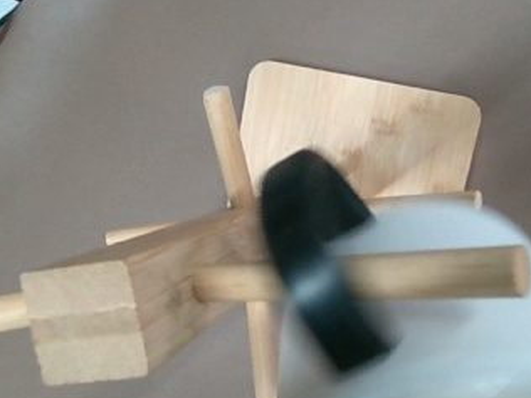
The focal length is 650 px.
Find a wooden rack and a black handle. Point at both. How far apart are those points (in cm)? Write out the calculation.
Wooden rack: at (99, 316), depth ≈ 13.0 cm
Black handle: at (318, 257), depth ≈ 12.8 cm
Offset in the image plane ≈ 4.5 cm
Depth offset = 13.0 − 12.8 = 0.2 cm
Distance = √(offset in the image plane² + depth offset²) = √(4.5² + 0.2²) = 4.5 cm
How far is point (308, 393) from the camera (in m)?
0.142
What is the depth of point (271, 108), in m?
0.449
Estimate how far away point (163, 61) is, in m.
0.468
